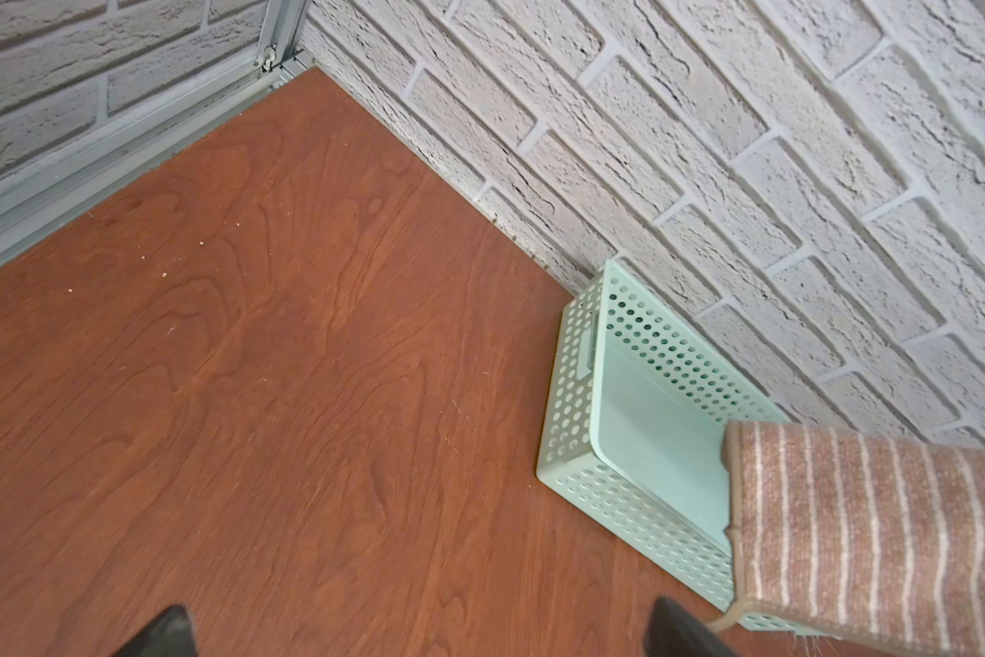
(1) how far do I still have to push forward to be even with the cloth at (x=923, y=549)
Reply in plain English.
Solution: Approx. 0.130 m.
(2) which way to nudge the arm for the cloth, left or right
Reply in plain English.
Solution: From what I can see, right.
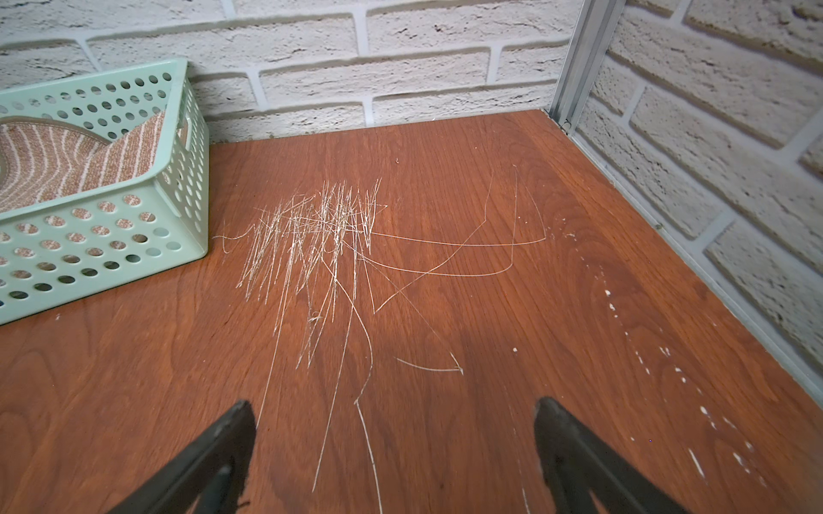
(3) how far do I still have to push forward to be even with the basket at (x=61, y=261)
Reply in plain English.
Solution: Approx. 0.117 m.
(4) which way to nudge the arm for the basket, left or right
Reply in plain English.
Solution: From what I can see, left.
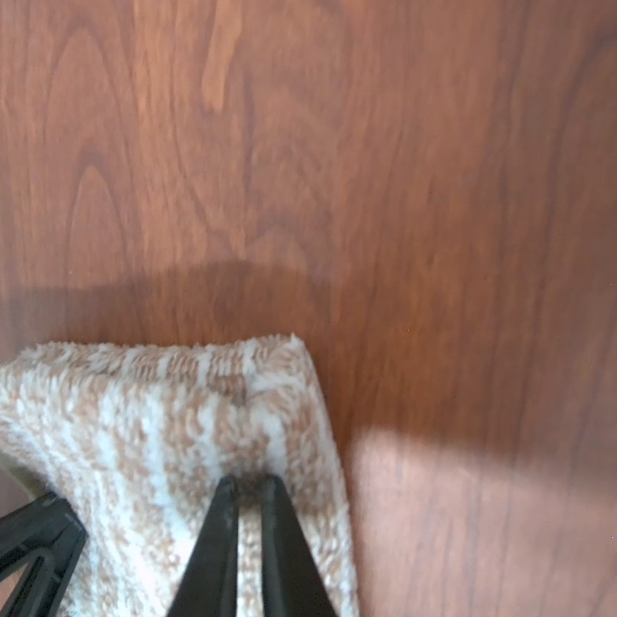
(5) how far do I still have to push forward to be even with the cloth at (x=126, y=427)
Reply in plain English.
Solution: Approx. 0.019 m.
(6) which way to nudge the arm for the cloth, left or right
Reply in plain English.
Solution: From what I can see, left.
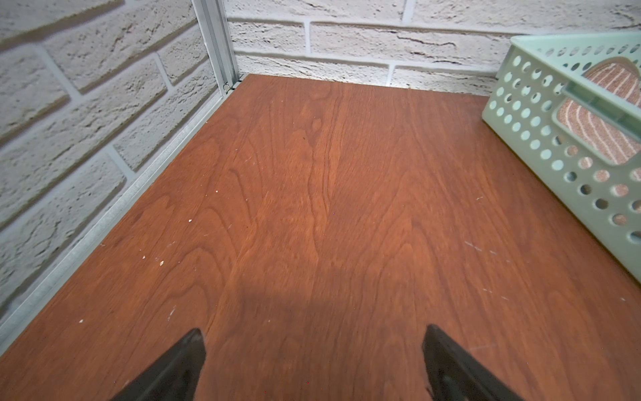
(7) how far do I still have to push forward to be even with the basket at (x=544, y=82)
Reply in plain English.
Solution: Approx. 0.187 m.
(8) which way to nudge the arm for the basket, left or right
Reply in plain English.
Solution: From what I can see, right.
